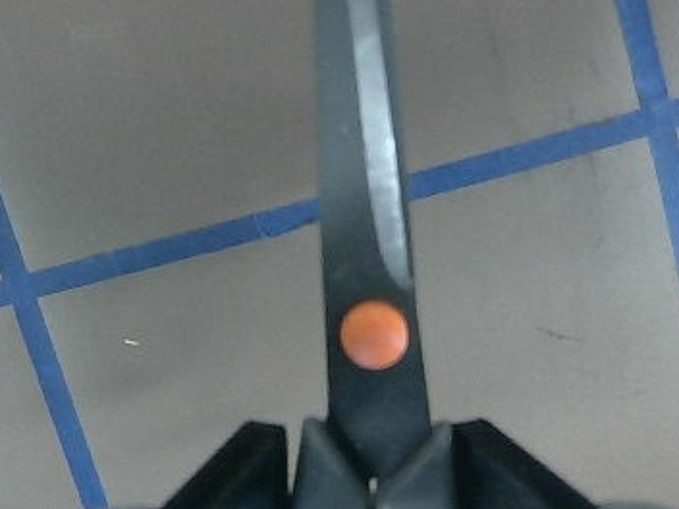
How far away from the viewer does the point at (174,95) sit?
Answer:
Along the camera's viewing axis, the point at (174,95) is 311 millimetres out.
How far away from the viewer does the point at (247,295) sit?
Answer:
Along the camera's viewing axis, the point at (247,295) is 324 millimetres out.
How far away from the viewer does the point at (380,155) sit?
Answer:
Along the camera's viewing axis, the point at (380,155) is 129 millimetres out.
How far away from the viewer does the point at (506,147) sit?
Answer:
Along the camera's viewing axis, the point at (506,147) is 311 millimetres out.
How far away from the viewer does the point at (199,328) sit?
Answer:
Along the camera's viewing axis, the point at (199,328) is 326 millimetres out.
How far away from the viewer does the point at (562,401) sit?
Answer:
Along the camera's viewing axis, the point at (562,401) is 334 millimetres out.
